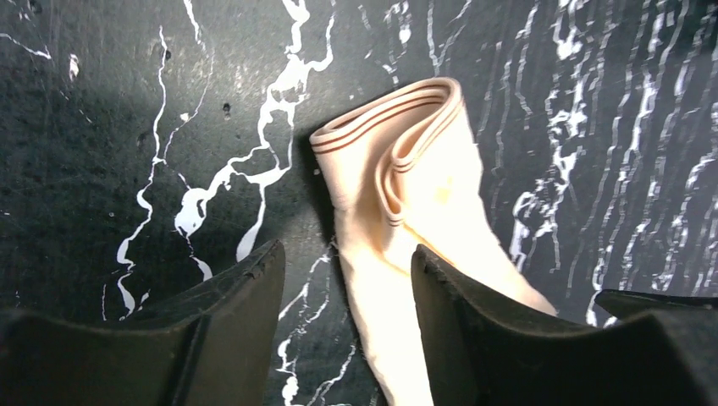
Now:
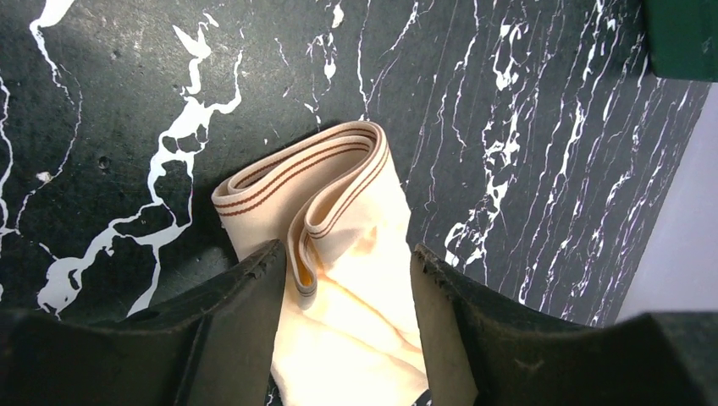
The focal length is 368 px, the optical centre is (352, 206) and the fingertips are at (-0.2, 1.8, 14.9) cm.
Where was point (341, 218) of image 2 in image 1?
[423, 155]
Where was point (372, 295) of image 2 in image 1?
[449, 246]
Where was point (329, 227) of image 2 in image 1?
[414, 162]
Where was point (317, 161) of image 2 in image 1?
[397, 112]
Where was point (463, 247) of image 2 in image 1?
[532, 218]
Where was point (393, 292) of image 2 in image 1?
[468, 245]
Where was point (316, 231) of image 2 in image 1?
[402, 163]
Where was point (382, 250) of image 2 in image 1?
[456, 201]
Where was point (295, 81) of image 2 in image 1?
[376, 44]
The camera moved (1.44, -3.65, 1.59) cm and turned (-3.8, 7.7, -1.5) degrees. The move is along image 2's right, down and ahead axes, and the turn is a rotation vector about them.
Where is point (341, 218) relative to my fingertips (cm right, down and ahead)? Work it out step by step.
In image 1: (423, 155)
Lens distortion: small
Without the rotation = (423, 155) rotated by (3.8, -7.7, 1.5) degrees = (375, 132)
Parallax in y = 132 - 218 = -86 px
Pixels from centre = 132 - 206 = -74 px
Depth = (focal length · move down - pixels from centre · move ahead) / parallax = (368 · (-3.65) - (-74) · 1.59) / (-86) = (-1343.2 - (-117.66)) / (-86) = -1225.54 / (-86) = 14.3 cm
Right of the camera = (x - centre x) · depth / focal length = (341 - 352) · 14.3 / 368 = -0.4 cm
Down from the camera = (y - centre y) · depth / focal length = (218 - 206) · 14.3 / 368 = 0.5 cm
From the fingertips = (right, down, depth) - fingertips = (-0.4, 0.5, 14.3) - (-0.2, 1.8, 14.9) = (-0.2, -1.3, -0.6) cm
Between the fingers? maybe
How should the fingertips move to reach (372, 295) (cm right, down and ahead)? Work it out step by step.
In image 1: (449, 246)
Lens distortion: small
Without the rotation = (449, 246) rotated by (3.8, -7.7, 1.5) degrees = (397, 223)
Parallax in y = 223 - 295 = -72 px
Pixels from centre = 223 - 206 = 17 px
Depth = (focal length · move down - pixels from centre · move ahead) / parallax = (368 · (-3.65) - 17 · 1.59) / (-72) = (-1343.2 - 27.03) / (-72) = -1370.23 / (-72) = 19.0 cm
Right of the camera = (x - centre x) · depth / focal length = (372 - 352) · 19.0 / 368 = 1.0 cm
Down from the camera = (y - centre y) · depth / focal length = (295 - 206) · 19.0 / 368 = 4.6 cm
From the fingertips = (right, down, depth) - fingertips = (1.0, 4.6, 19.0) - (-0.2, 1.8, 14.9) = (1.2, 2.8, 4.1) cm
Between the fingers? no
